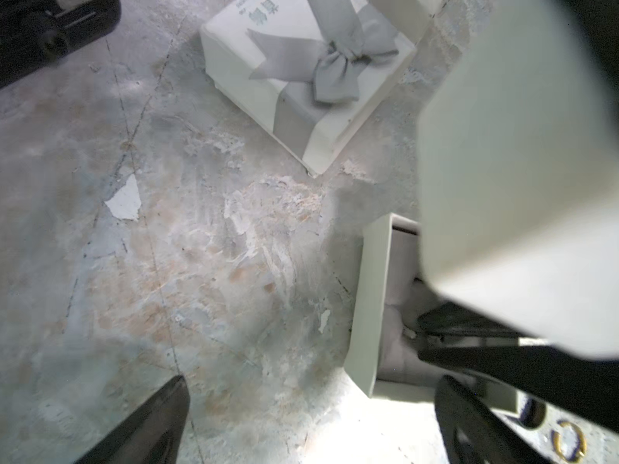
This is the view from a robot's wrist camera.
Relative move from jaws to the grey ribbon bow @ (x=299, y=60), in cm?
That's 0.5 centimeters left, 10.1 centimeters up and 7.0 centimeters forward.
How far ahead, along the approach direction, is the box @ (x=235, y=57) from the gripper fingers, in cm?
6.7 centimeters from the fingertips.
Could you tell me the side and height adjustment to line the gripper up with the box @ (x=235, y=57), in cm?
Move 3.2 centimeters left and 10.2 centimeters up.
